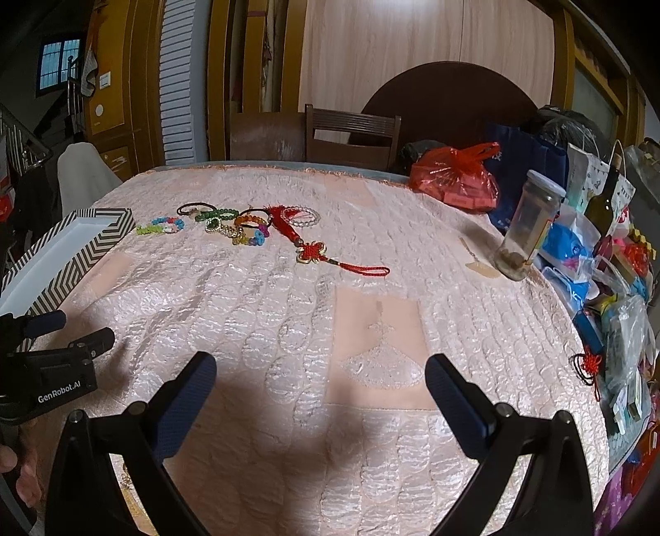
**Give me the depth of the spot at pixel (146, 376). Use inches.**
6.8 inches from the camera.

**I need the actual distance from the spot at pixel (342, 253) to the spot at pixel (260, 253), not the on-screen one. Use inches.**
Roughly 4.2 inches in a straight line.

**I'm trying to figure out if the spot at pixel (289, 348) or the spot at pixel (342, 253) is closer to the camera. Which?**
The spot at pixel (289, 348) is nearer.

**What's the spatial distance between the spot at pixel (415, 282) and the spot at pixel (227, 262)? Use inches.**
My estimate is 9.2 inches.

